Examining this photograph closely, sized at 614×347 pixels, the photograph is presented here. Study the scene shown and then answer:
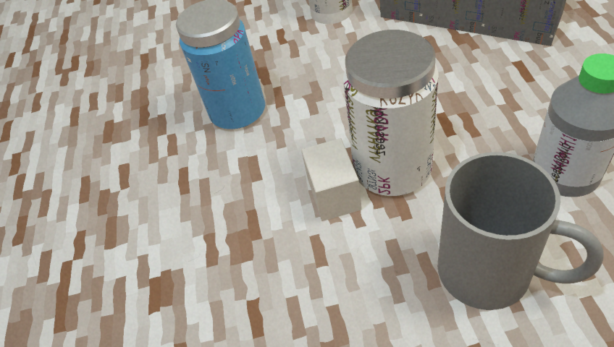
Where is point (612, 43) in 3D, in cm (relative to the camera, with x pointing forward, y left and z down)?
(57.5, -33.6, -14.4)

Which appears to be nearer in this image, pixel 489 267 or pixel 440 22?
pixel 489 267

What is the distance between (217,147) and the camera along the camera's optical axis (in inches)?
22.01

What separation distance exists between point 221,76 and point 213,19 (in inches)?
2.10

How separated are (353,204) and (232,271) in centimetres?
12.3

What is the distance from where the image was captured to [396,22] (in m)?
0.652

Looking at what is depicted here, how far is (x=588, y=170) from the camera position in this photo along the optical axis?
16.91 inches

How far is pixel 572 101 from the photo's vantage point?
0.400 metres

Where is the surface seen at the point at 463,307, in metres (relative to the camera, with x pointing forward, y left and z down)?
(0.409, -0.122, 0.105)

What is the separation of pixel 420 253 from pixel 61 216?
0.355 metres

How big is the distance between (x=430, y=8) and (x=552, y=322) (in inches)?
15.17

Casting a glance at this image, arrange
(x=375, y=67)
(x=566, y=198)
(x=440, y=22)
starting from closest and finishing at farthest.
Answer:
(x=375, y=67)
(x=566, y=198)
(x=440, y=22)

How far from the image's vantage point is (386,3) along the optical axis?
0.644 metres

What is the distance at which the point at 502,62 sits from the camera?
579mm

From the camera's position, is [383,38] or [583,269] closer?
[583,269]

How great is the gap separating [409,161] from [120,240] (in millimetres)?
281

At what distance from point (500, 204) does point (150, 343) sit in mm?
303

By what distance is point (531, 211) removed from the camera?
0.388m

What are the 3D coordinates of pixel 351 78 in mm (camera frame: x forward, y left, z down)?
(399, -34, -73)

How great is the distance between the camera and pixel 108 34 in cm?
72.9

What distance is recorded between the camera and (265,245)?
1.548 feet

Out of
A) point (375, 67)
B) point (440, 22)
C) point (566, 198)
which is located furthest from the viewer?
point (440, 22)
